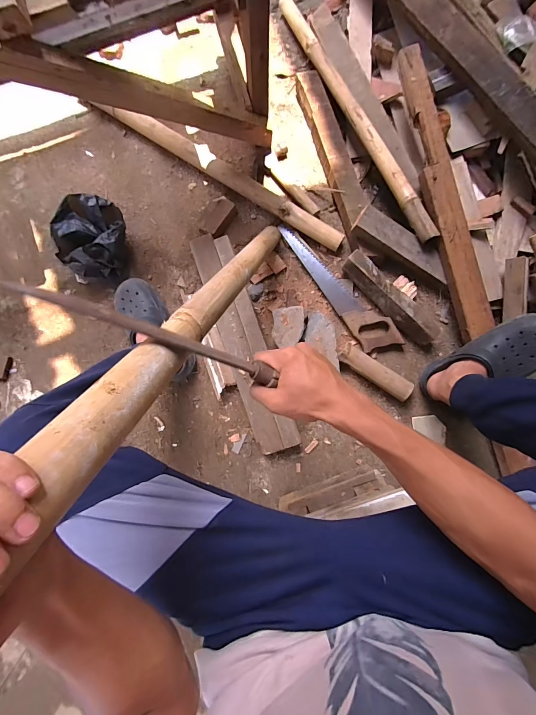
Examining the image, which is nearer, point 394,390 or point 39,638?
point 39,638

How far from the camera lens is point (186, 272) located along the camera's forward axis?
0.862 meters

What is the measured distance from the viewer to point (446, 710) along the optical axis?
0.737 feet

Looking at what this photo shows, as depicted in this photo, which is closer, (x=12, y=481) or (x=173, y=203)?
(x=12, y=481)

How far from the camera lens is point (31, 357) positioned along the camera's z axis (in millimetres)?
859

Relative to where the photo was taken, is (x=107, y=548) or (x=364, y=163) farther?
(x=364, y=163)

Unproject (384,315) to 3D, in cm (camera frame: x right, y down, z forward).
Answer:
(28.8, -10.4, 80.3)

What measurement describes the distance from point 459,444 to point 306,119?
3.027 ft

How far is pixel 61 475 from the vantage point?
198mm

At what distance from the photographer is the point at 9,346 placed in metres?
0.866

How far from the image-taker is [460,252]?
28.70 inches

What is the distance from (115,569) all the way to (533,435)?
0.561m

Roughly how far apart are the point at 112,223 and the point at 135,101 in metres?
0.285

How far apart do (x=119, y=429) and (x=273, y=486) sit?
25.23 inches

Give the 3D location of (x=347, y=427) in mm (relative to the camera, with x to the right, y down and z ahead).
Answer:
(82, 72, 337)

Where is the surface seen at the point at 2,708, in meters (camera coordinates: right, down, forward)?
(-0.653, 0.861, 0.801)

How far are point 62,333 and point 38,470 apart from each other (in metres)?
0.801

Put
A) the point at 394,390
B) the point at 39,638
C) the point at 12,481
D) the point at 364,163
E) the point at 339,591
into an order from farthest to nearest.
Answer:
the point at 364,163
the point at 394,390
the point at 339,591
the point at 39,638
the point at 12,481

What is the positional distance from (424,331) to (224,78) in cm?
86.2

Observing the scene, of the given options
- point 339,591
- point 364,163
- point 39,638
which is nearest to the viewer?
point 39,638

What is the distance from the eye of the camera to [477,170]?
2.635 ft

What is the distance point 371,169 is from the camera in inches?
33.49

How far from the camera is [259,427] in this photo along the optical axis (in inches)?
30.87
